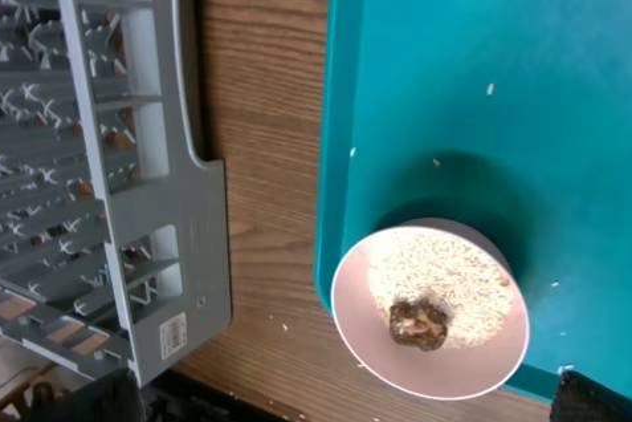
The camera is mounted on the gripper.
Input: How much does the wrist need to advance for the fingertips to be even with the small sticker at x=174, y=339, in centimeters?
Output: 20.4 centimeters.
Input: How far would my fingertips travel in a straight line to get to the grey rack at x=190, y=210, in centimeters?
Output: 26.0 centimeters.
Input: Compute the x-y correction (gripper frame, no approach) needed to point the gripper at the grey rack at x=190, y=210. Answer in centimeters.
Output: 11.7 centimeters left, then 4.5 centimeters down.
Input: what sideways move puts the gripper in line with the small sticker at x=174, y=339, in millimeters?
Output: 137 millimeters left.
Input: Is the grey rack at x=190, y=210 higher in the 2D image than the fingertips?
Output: Yes.
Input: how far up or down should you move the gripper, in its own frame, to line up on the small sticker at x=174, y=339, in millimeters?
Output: 145 millimeters down.
